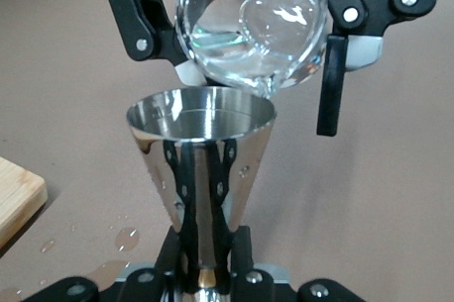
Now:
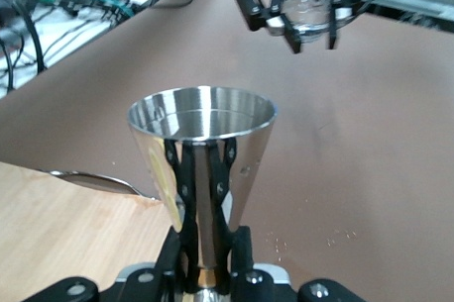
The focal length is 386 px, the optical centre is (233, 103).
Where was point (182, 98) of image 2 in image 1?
moved
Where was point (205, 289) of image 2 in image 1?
moved
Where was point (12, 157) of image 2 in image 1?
out of view
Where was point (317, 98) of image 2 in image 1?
hidden
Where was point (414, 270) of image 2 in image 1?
out of view
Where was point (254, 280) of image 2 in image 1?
on the gripper
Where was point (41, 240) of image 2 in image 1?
out of view
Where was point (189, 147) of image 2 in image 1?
moved
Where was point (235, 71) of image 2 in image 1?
out of view
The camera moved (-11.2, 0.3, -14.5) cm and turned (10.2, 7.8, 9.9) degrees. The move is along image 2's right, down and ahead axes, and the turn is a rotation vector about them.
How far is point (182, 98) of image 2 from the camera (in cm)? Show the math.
Match in image 1: it moved, so can't triangulate
Depth ≈ 13.1 cm
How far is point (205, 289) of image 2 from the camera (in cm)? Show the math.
Match in image 1: it moved, so can't triangulate
Depth ≈ 12.4 cm
